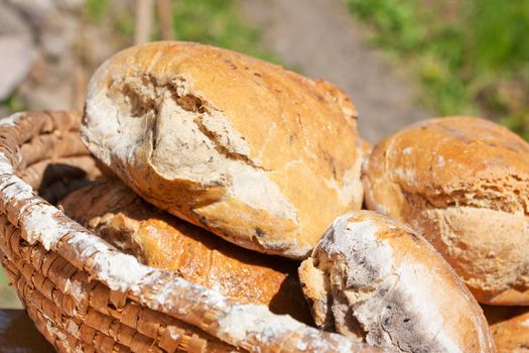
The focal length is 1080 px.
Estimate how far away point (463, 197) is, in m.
0.875
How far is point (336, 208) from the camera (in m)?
0.876
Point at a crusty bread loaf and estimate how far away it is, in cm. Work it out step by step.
Location: (227, 143)
Endpoints: (90, 89), (362, 196)
Size in the image = sqrt((362 - 90)^2 + (196 - 89)^2) = 292 px
Physical size: about 23.0 cm
Depth = focal length * physical size / size in the image = 1080 * 23.0 / 292 = 85.1 cm
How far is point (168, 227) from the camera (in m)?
0.868
